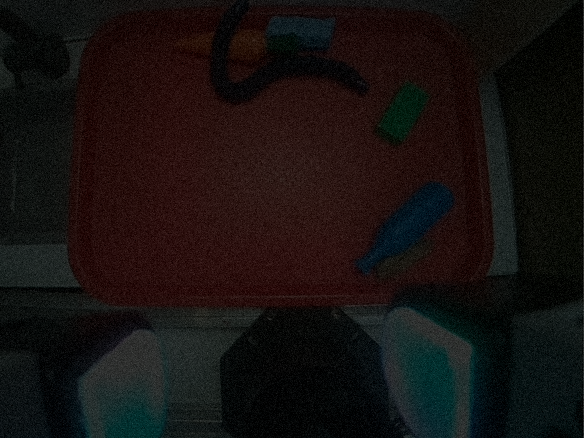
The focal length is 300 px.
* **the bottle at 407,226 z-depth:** 10.7 in
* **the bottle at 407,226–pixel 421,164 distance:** 2.8 in
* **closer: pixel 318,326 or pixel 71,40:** pixel 318,326
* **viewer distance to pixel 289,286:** 11.1 in
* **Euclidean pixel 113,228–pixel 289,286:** 7.0 in
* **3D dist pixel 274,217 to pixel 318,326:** 4.2 in
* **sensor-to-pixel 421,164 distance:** 11.6 in
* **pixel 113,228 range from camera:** 11.2 in
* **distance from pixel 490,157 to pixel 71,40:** 18.6 in
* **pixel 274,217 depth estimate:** 11.3 in
